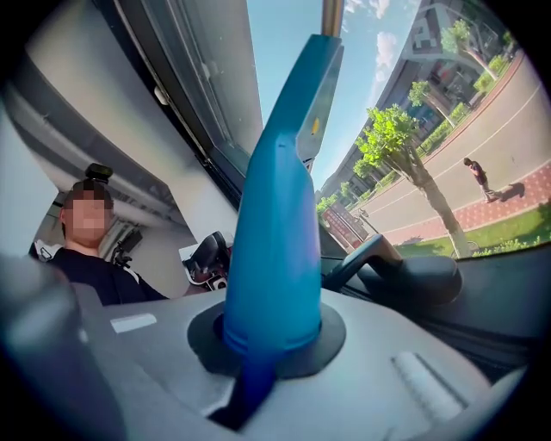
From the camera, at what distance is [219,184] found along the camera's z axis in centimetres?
61.2

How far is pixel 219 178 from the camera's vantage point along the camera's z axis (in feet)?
1.959

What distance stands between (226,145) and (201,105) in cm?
23.6

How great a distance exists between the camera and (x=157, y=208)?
2.934ft

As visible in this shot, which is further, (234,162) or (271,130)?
(234,162)

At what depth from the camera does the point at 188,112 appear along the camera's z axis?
40.3 cm

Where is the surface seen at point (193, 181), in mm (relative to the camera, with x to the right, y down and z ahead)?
(-455, -206, 650)

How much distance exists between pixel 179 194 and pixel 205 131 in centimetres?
36.7

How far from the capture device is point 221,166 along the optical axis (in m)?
0.581

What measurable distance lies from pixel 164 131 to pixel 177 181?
0.298m

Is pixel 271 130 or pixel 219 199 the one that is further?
pixel 219 199

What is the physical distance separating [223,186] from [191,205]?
205mm

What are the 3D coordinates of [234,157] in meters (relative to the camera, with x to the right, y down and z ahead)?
(-0.195, -0.300, 0.594)

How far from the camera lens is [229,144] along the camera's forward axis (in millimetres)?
616

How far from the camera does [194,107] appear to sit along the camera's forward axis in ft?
1.328

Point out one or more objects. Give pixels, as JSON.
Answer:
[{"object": "squeegee", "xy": [279, 215]}]

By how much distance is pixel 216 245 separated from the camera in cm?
19.6
